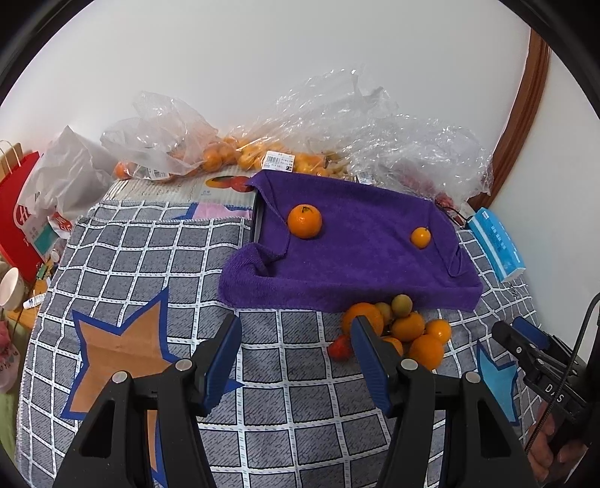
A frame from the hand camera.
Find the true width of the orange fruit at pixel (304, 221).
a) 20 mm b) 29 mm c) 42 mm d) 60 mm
c
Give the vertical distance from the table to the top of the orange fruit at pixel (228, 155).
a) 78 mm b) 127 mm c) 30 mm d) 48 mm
c
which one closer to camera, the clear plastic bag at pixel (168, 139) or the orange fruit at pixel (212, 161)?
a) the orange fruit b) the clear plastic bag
b
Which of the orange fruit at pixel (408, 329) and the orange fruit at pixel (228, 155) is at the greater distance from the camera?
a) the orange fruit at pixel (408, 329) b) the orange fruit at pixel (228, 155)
b
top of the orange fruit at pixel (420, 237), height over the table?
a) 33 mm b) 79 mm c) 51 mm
a
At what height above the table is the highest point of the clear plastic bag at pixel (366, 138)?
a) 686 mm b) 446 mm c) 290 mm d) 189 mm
d
